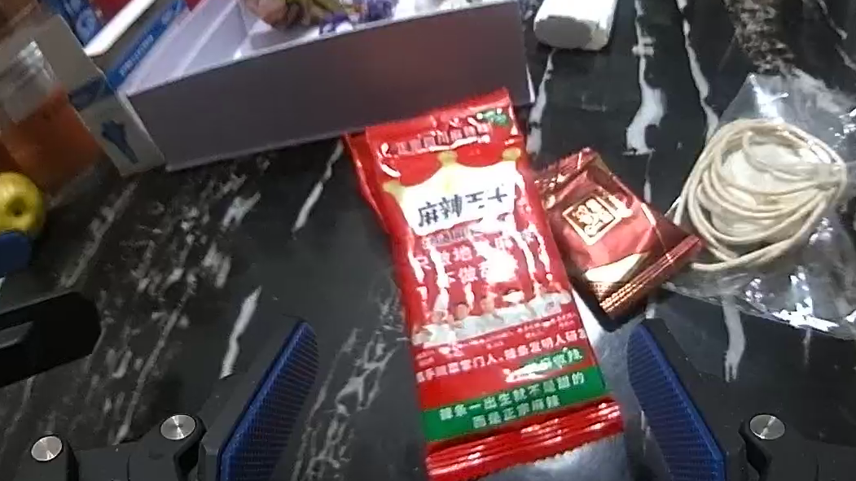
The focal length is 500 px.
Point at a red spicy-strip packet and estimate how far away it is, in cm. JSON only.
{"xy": [507, 375], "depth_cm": 13.9}
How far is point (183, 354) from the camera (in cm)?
17.6
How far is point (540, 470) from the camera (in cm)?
13.0
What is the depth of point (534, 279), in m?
0.154
